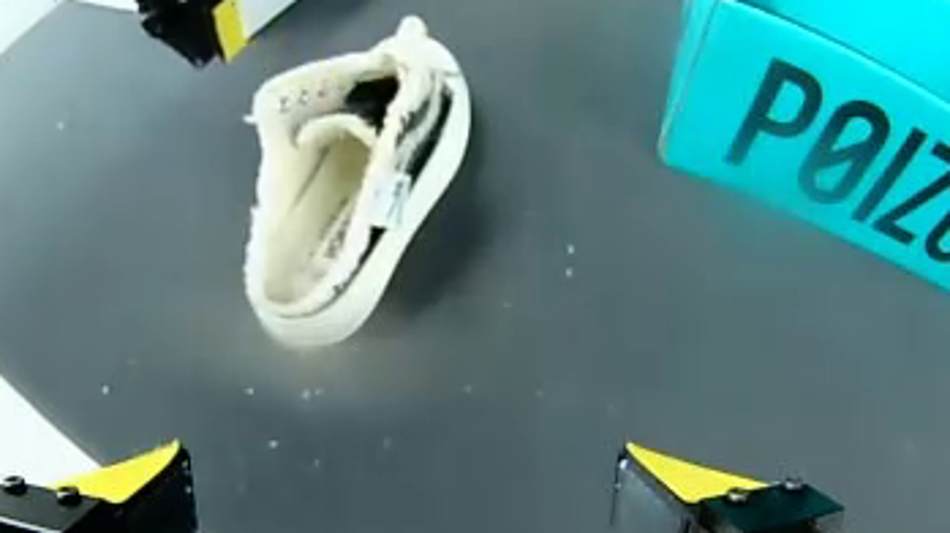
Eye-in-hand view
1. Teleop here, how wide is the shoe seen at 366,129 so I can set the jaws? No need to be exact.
My estimate is 117 mm.
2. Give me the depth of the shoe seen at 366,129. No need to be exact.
I'd say 347 mm.
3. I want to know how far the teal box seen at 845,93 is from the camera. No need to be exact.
Depth: 287 mm.
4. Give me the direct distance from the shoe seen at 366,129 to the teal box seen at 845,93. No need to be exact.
They're about 320 mm apart.
